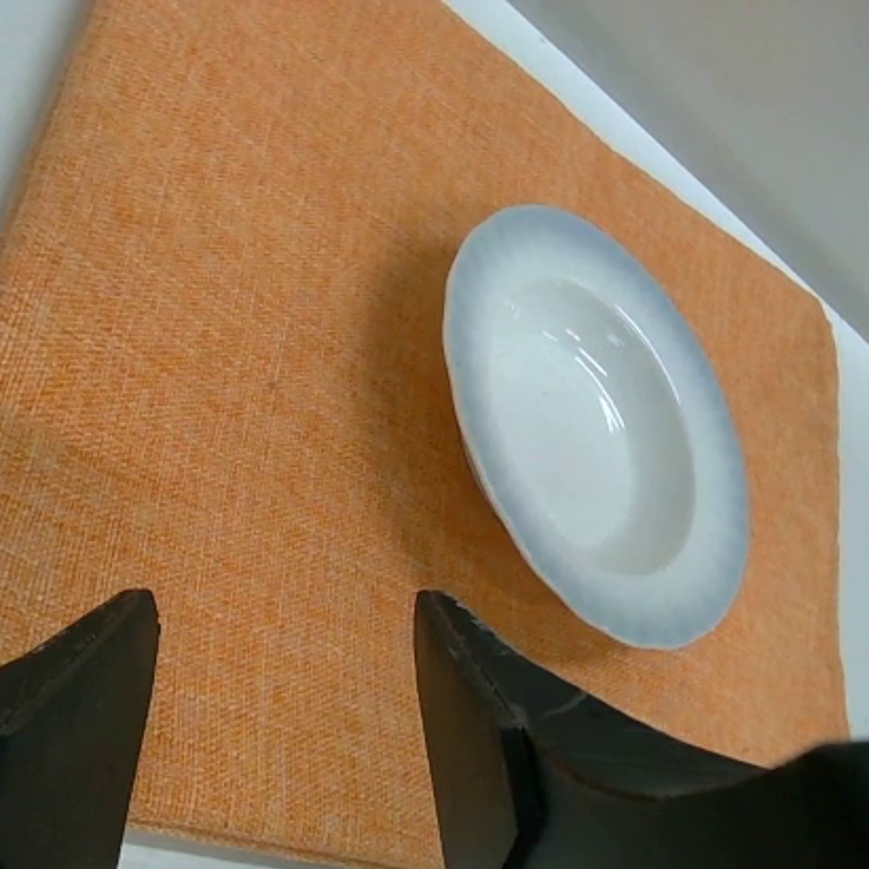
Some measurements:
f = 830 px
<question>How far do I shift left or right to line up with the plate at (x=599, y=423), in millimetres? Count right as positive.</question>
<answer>+125</answer>
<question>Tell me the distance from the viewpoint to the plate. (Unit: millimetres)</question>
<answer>362</answer>
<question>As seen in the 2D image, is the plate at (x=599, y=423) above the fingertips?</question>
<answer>yes</answer>
